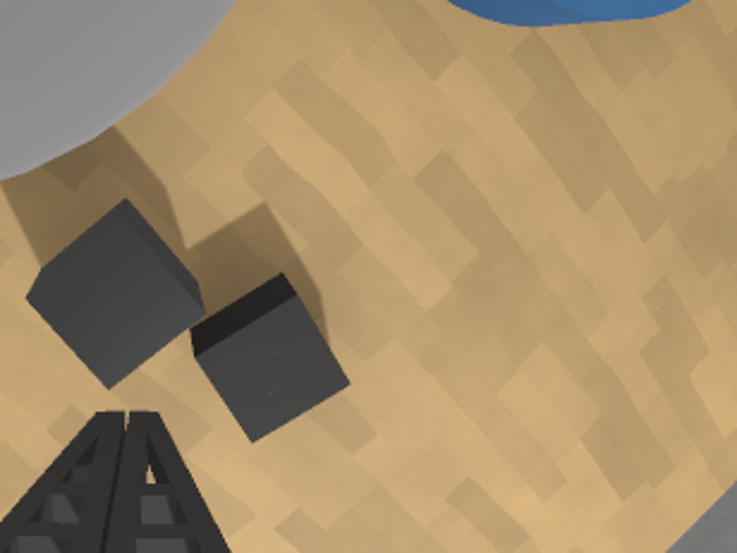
What's the distance to the block at x=116, y=295 from the camera position in inches?
7.2

What's the distance to the surface at x=343, y=487 from the camera position in inches?
9.8

What's the distance to the surface at x=139, y=116 from the camera position in inches?
8.0

What's the distance to the surface at x=393, y=412 from the camera position in inches?
9.7

What's the distance to the surface at x=391, y=458 from the camera position in inches?
9.9

